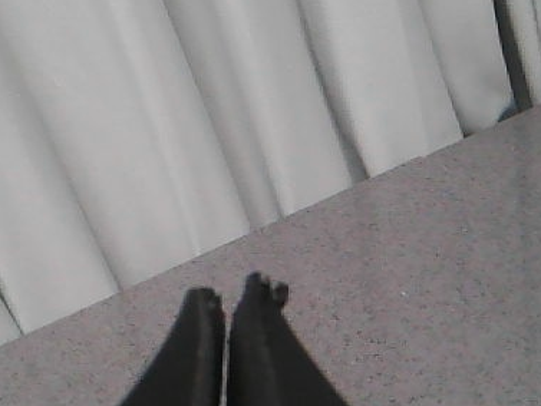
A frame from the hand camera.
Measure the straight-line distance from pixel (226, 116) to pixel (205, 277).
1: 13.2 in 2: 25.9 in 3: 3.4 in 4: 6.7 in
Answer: 4
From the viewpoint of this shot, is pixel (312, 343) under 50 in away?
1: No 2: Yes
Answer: 2
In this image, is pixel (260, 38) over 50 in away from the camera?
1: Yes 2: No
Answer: 2
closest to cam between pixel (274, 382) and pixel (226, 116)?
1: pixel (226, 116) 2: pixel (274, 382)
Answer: 2
